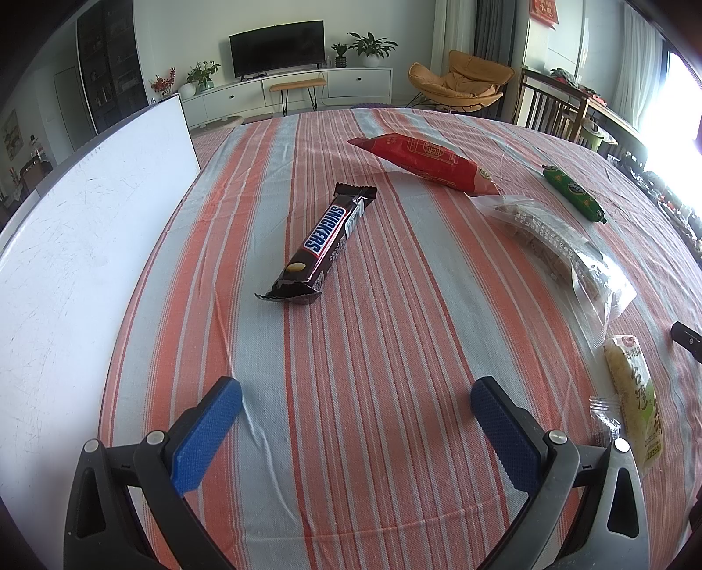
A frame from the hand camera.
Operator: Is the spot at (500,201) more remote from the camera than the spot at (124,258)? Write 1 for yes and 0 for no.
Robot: 1
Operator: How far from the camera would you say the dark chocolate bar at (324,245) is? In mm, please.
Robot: 129
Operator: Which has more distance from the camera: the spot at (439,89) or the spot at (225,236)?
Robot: spot at (439,89)
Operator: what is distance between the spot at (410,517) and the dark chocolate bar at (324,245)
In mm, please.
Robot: 125
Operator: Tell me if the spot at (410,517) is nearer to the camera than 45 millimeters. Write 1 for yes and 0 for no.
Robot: 0
